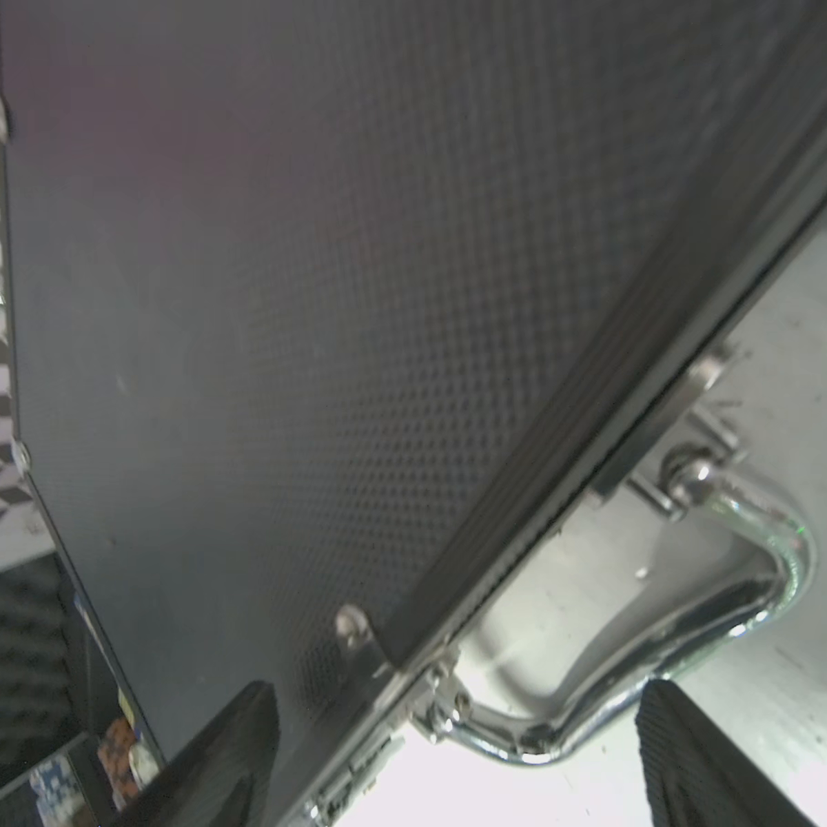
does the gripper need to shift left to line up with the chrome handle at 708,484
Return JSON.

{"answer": false}

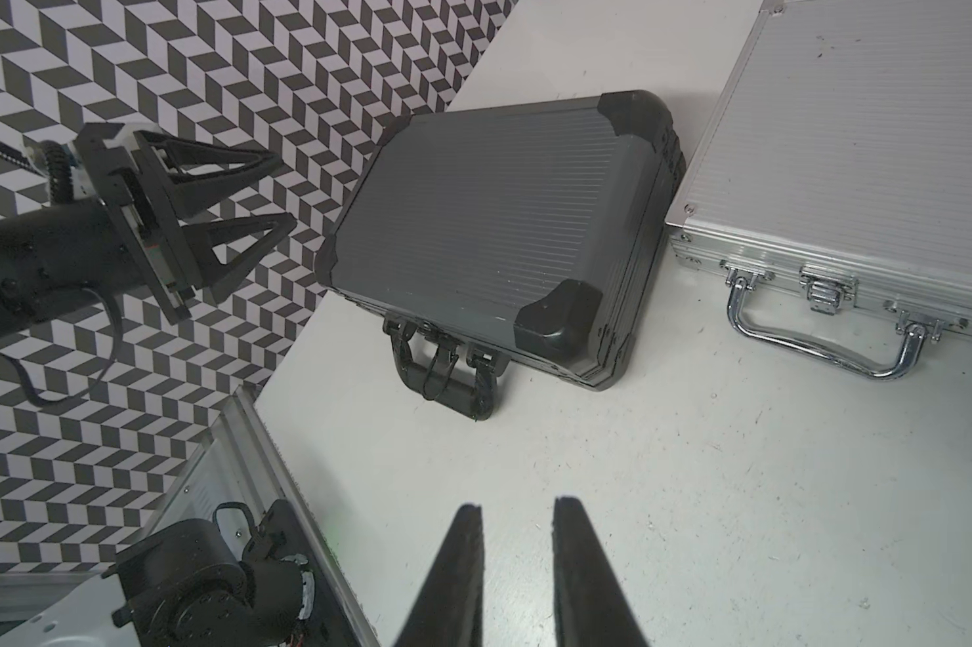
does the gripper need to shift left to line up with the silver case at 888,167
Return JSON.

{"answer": false}

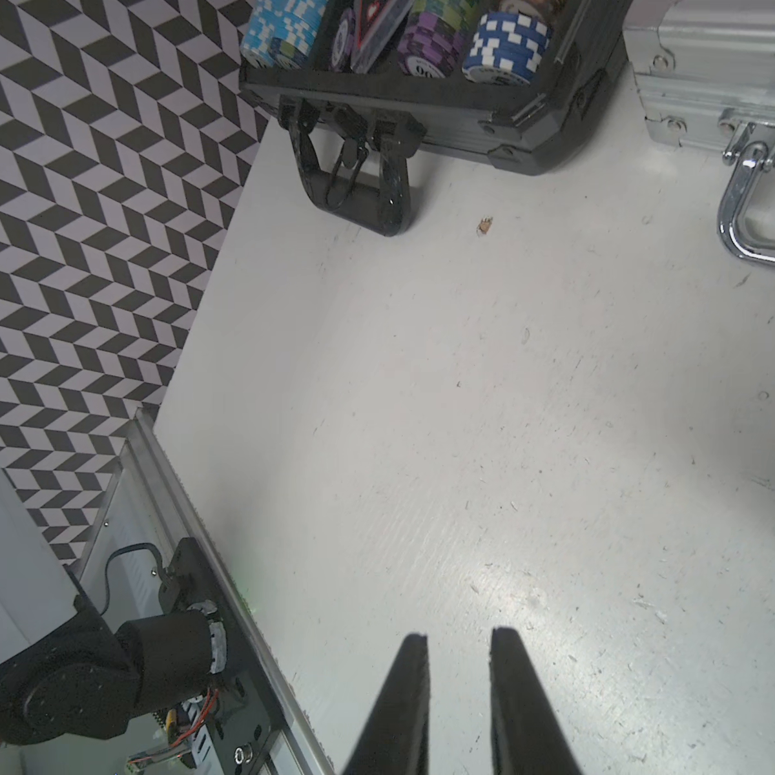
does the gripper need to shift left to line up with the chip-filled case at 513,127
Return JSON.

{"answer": false}

